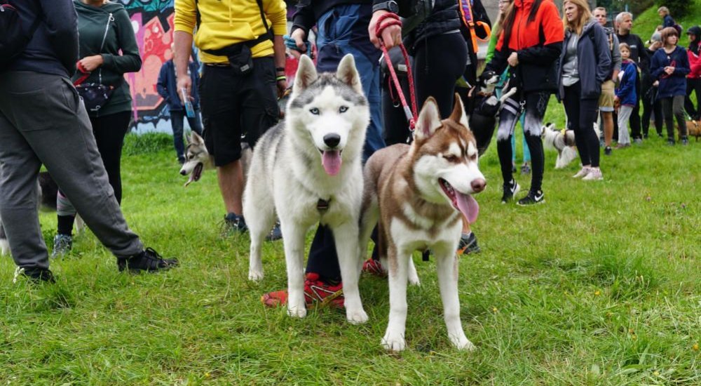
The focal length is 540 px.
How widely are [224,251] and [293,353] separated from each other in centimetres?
205

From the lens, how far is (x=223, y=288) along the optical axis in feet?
10.6

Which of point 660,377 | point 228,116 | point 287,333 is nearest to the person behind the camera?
point 660,377

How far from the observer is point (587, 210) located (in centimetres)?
504

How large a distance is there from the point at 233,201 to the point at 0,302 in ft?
6.98

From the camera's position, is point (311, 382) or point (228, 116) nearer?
point (311, 382)

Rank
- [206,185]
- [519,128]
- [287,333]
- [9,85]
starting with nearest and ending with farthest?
[287,333], [9,85], [206,185], [519,128]

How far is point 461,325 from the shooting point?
8.59ft

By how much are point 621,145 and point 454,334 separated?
30.0ft

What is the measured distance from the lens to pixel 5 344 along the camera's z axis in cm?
248

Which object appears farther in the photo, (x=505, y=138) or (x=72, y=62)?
(x=505, y=138)

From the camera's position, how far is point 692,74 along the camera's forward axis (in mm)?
11367

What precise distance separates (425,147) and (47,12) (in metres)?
2.27

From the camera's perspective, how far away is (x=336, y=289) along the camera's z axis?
3068mm

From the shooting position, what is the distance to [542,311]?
2.53 m

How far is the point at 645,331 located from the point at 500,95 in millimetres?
5316

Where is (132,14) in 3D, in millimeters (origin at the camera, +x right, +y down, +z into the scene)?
(-5736, -4686, 14094)

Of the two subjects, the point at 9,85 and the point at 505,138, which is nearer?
the point at 9,85

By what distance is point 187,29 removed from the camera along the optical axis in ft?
14.3

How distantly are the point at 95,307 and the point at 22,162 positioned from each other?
0.99 meters

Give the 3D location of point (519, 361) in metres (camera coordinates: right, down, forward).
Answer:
(0.67, 0.67, 2.15)

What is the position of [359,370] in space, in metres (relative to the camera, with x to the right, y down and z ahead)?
(0.04, 0.72, 2.18)

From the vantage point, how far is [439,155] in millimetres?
2336
